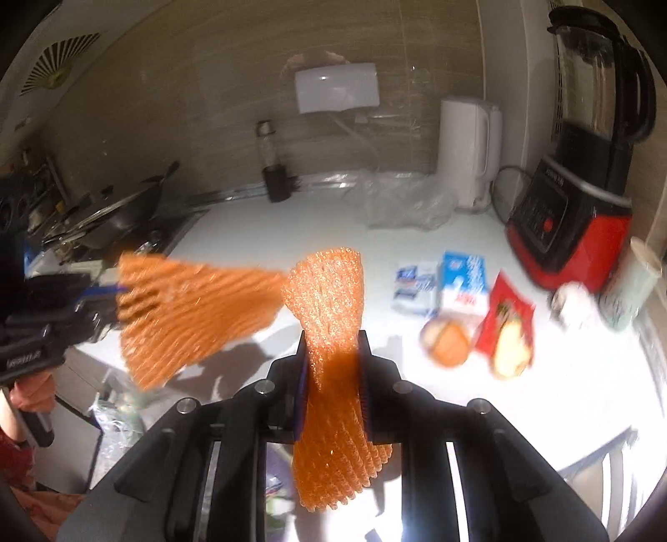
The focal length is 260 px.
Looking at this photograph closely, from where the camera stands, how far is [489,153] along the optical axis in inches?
14.89

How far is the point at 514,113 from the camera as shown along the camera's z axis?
0.35 meters

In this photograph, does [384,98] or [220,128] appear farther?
[220,128]

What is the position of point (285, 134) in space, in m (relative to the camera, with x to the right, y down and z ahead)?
(-0.123, -0.363, 0.594)

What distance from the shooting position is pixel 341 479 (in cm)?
8.7

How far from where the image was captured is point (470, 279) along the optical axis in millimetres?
313

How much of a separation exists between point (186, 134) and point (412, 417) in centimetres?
83.8

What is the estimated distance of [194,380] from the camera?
0.29 meters

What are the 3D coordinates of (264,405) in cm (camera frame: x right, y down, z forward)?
(-2.1, 4.0, 6.9)

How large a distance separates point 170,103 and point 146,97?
0.11 meters

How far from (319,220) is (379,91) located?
35.5 centimetres

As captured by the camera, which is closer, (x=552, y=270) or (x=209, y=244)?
(x=552, y=270)

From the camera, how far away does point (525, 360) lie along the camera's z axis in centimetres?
24.2

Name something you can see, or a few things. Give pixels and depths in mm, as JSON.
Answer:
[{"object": "red wrapper", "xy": [507, 309], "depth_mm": 287}]

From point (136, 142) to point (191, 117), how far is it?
26.3 centimetres

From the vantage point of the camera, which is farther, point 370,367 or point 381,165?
point 381,165

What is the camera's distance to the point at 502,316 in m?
0.28

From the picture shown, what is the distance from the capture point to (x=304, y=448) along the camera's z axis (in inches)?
3.57
